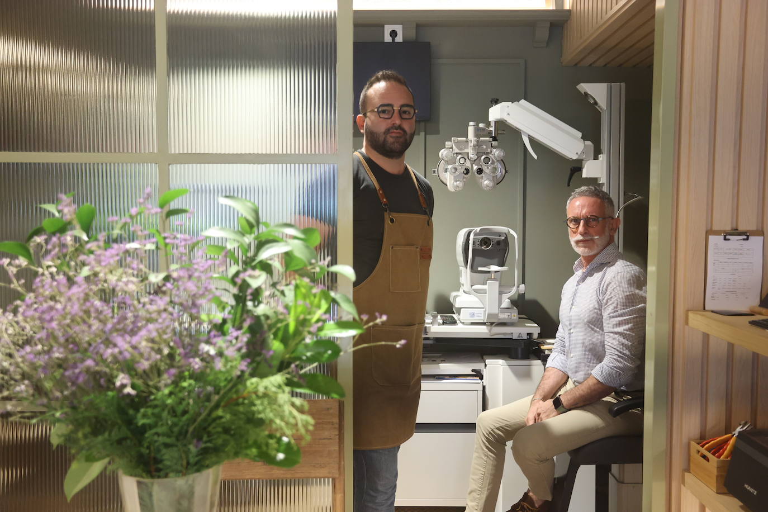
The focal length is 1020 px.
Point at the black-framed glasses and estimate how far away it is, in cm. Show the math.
Pixel: (391, 109)
Opposite edges: (360, 112), (418, 110)
Apparent span = sqrt((418 - 360)^2 + (112 - 110)^2) = 58 px
Actual span: about 15.4 cm
Depth = focal length * actual span / apparent span = 1020 * 15.4 / 58 = 270.8 cm
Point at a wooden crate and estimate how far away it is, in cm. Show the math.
Pixel: (708, 468)
Opposite edges: (690, 441), (726, 492)
Apparent span = sqrt((726 - 690)^2 + (492 - 441)^2) = 62 px
Actual span: about 13.9 cm
Depth = focal length * actual span / apparent span = 1020 * 13.9 / 62 = 228.7 cm
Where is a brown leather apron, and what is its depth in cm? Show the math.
Pixel: (403, 322)
Opposite edges: (378, 448), (410, 167)
Apparent span = sqrt((410 - 378)^2 + (448 - 167)^2) = 283 px
Actual span: about 75.0 cm
Depth = focal length * actual span / apparent span = 1020 * 75.0 / 283 = 270.3 cm
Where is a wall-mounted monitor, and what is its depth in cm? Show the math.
Pixel: (398, 63)
Opposite edges: (354, 53), (429, 81)
Apparent span = sqrt((429 - 354)^2 + (81 - 53)^2) = 80 px
Actual span: about 31.7 cm
Depth = focal length * actual span / apparent span = 1020 * 31.7 / 80 = 404.2 cm
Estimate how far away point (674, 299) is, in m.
2.35
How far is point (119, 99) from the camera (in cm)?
228.1
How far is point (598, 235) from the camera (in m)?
3.19
